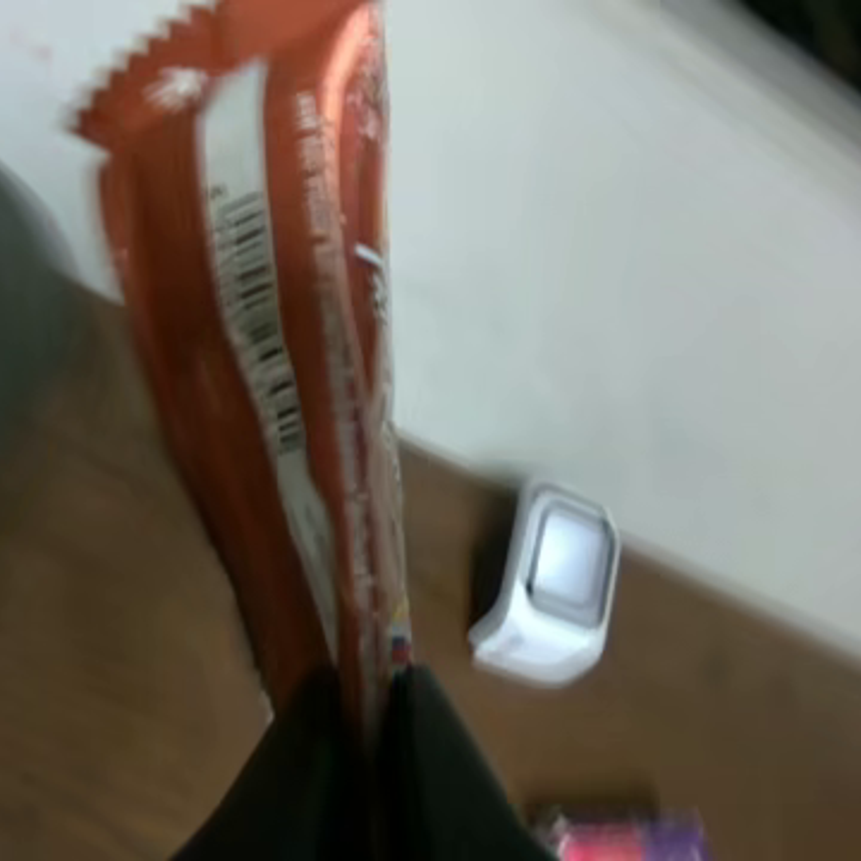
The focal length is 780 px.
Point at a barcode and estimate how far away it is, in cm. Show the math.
Location: (245, 242)
Edge pixels: (234, 199), (276, 453)
Size in pixels = √((276 - 234)² + (453 - 199)²) = 257 px
Actual size ≈ 3.4 cm
Depth = focal length × actual size / size in pixels = 780 × 3.4 / 257 = 10.3 cm
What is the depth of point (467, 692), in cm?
57.7
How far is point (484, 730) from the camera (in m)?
0.568
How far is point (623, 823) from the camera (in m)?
0.581
